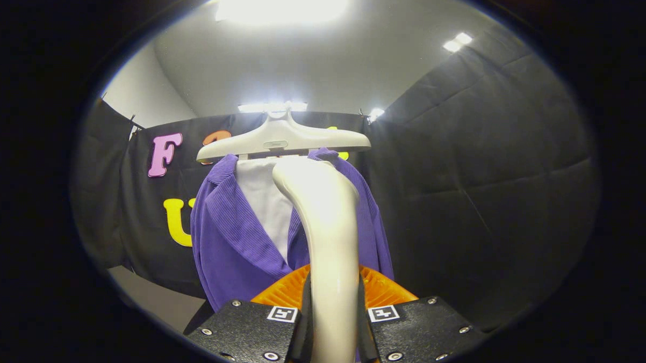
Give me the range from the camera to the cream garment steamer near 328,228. around 11.6 cm
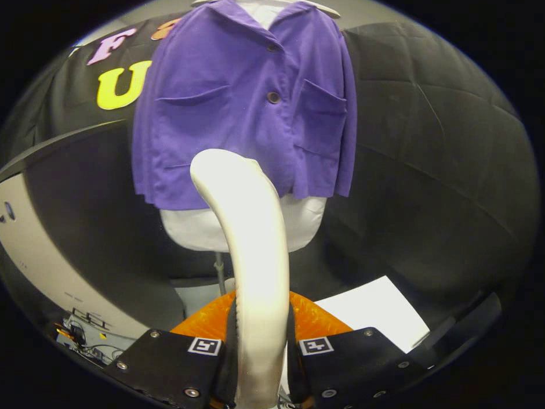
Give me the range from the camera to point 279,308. around 9.7 cm
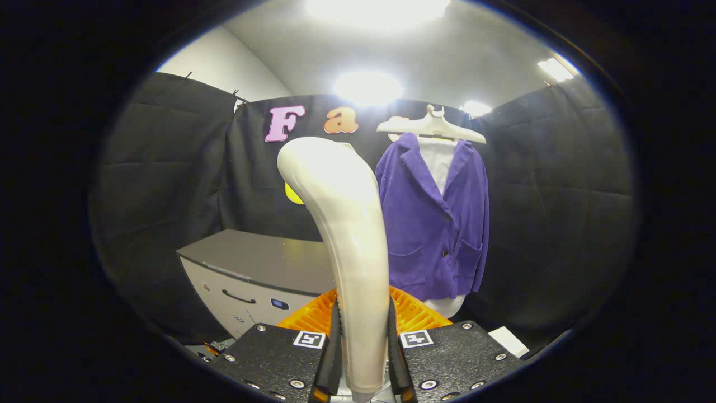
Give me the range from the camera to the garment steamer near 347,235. around 10.8 cm
